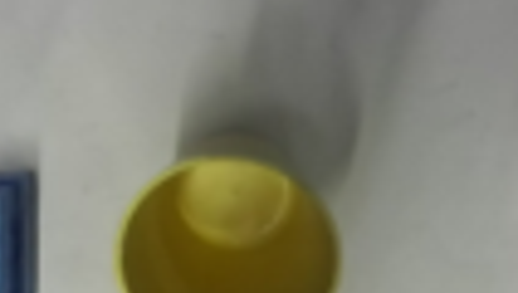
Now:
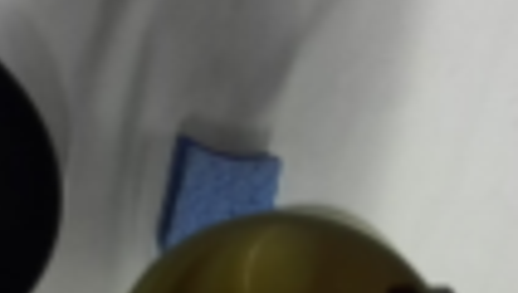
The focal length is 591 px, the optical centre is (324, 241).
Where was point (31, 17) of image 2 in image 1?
out of view
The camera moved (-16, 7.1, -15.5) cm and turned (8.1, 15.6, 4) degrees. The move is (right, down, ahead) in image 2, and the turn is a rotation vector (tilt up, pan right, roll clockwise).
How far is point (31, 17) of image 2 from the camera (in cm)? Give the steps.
Same point in image 1: out of view, so can't triangulate
Depth by eye ≈ 31.6 cm
